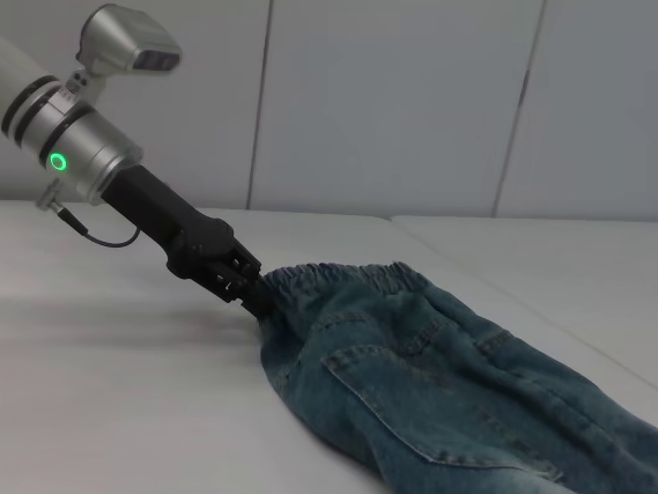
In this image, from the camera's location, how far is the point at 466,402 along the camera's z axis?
1.472 feet

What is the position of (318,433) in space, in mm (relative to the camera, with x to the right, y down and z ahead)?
(-6, 112, 425)

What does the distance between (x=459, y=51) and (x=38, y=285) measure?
0.592m

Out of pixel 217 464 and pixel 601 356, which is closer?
pixel 217 464

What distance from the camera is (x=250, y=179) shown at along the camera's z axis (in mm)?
872

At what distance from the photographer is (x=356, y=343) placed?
47.1cm

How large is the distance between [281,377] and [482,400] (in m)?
0.133

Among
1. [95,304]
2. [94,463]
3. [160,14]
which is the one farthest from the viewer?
[160,14]

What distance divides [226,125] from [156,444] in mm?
507

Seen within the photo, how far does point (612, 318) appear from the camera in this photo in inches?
27.60

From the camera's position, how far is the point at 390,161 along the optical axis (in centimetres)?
93.1

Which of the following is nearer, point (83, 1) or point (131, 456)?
point (131, 456)

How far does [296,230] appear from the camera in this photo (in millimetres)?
840

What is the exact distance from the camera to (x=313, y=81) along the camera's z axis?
2.785 ft

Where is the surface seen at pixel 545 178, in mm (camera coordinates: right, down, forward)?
(320, -101, 1036)

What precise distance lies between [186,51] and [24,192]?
9.38 inches

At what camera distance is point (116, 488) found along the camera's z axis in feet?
1.166

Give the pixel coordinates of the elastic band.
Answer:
(339, 278)
